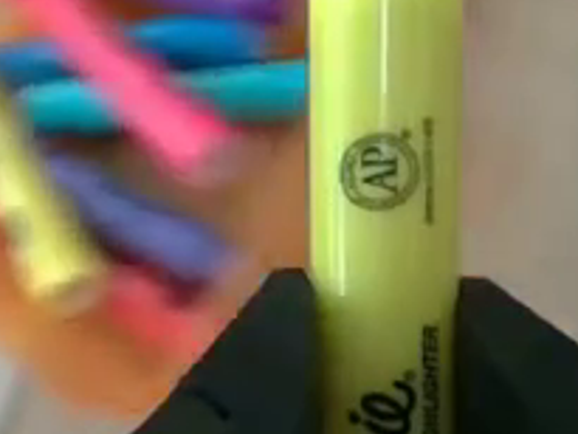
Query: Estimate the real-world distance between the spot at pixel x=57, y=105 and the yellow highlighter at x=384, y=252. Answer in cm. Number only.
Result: 20.7
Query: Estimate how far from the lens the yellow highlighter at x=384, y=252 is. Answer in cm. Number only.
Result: 9.6
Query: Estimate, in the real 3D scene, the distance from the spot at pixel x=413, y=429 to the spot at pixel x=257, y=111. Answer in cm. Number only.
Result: 16.8
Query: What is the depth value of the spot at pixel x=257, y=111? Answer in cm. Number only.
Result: 25.4
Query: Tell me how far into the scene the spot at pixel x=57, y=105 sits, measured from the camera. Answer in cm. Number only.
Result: 28.2
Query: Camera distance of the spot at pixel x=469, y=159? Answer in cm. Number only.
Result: 24.8
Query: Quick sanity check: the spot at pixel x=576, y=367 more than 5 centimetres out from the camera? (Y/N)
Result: Y.
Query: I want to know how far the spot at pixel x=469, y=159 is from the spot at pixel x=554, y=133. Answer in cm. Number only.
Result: 2.3
